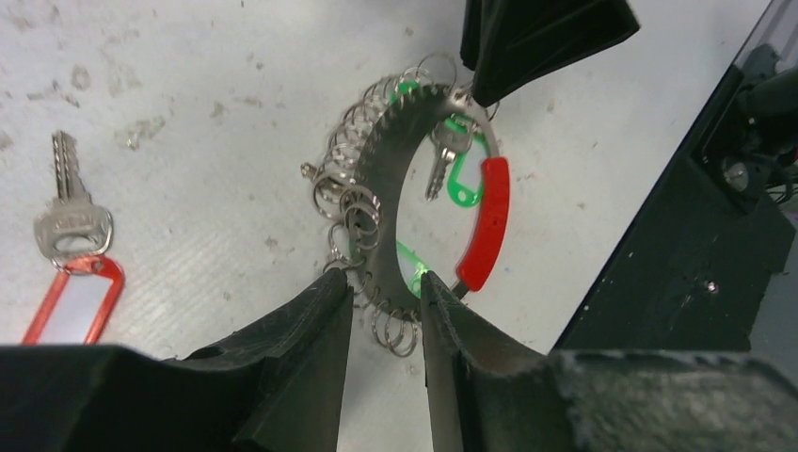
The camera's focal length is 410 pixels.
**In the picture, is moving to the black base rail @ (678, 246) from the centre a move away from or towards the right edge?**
Towards.

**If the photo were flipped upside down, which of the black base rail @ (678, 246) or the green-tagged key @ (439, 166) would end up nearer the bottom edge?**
The green-tagged key.

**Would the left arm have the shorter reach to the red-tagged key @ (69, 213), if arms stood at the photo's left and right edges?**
Yes.

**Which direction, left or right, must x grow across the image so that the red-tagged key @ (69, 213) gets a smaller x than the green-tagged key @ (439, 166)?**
Right.

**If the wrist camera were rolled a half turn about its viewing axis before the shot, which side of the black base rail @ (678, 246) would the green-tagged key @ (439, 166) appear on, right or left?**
Right.

